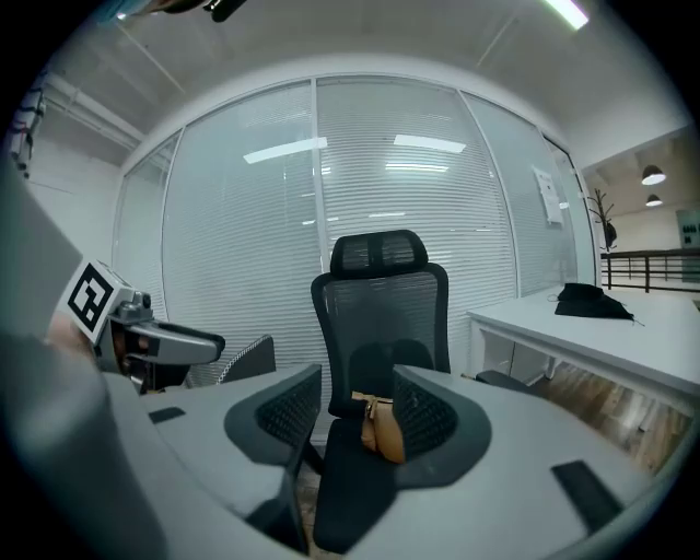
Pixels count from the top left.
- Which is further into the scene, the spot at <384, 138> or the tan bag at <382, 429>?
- That's the spot at <384, 138>.
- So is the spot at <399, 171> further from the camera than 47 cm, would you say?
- yes
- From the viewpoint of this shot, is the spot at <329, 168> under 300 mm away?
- no
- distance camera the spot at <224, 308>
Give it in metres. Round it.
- Approximately 0.71 m.
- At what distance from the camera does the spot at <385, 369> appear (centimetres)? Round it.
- Roughly 54 cm.
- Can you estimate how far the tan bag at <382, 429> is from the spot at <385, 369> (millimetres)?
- Roughly 218 mm in a straight line.
